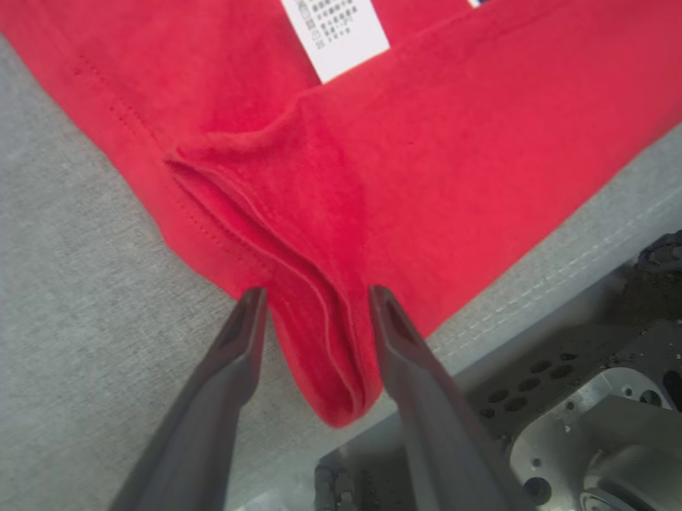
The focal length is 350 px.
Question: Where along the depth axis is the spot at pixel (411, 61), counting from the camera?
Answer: 0.133 metres

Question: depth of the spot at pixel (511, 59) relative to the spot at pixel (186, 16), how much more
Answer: 0.029 metres

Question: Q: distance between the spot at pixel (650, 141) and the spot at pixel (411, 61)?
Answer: 0.122 metres

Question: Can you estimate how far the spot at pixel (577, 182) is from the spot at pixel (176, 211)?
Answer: 0.165 metres

